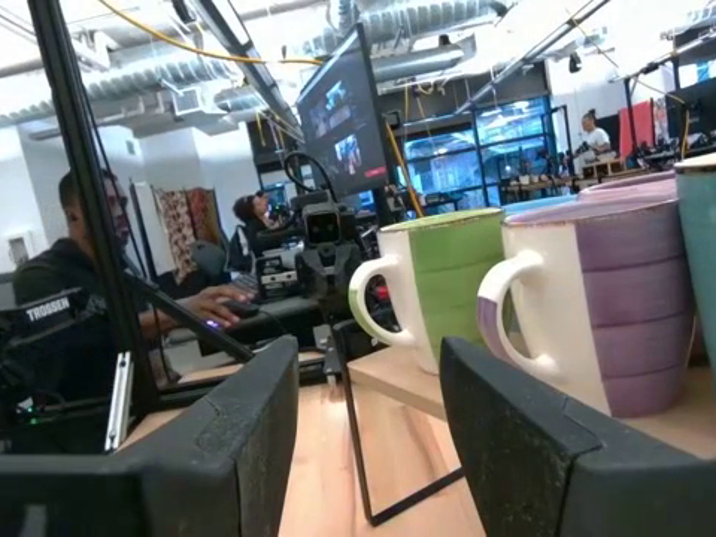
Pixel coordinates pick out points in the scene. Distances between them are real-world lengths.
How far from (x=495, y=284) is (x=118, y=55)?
4607 mm

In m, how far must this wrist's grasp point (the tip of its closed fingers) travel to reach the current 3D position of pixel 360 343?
0.660

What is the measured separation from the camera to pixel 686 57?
4733 millimetres

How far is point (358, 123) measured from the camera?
118.2 centimetres

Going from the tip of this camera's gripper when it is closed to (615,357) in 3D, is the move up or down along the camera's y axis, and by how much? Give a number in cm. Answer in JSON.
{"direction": "down", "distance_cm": 2.1}

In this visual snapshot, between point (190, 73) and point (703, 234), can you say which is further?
point (190, 73)

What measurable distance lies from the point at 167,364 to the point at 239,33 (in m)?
3.170

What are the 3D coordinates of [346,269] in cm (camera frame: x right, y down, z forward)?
(-1.4, 0.1, 58.3)

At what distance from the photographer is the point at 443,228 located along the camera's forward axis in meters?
0.308

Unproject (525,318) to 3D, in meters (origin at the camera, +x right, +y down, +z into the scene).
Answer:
(0.082, 0.025, 0.243)

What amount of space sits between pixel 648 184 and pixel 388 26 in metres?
4.465

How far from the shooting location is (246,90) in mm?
4792

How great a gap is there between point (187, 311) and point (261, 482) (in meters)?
0.729

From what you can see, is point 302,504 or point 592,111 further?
point 592,111

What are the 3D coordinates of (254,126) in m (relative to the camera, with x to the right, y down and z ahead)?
(-1.078, -1.473, 4.953)

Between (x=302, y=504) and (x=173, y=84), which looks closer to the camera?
(x=302, y=504)

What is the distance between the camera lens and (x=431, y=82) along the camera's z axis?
524.7 cm

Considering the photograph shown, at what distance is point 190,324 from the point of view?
751 mm

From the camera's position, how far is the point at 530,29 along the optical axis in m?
4.843

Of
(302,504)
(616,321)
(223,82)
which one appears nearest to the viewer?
(616,321)

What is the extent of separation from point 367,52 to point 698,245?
3.415 ft

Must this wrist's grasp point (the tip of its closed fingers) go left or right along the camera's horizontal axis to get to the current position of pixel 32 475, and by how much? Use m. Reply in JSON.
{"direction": "left", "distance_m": 0.027}

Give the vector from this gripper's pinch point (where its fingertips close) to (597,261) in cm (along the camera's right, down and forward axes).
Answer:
(10.1, -2.2, 10.8)

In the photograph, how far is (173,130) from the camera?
15.733 ft

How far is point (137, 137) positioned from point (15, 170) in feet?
3.733

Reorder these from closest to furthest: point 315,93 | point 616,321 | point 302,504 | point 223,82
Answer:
point 616,321 < point 302,504 < point 315,93 < point 223,82

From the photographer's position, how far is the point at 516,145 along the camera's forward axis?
206.85 inches
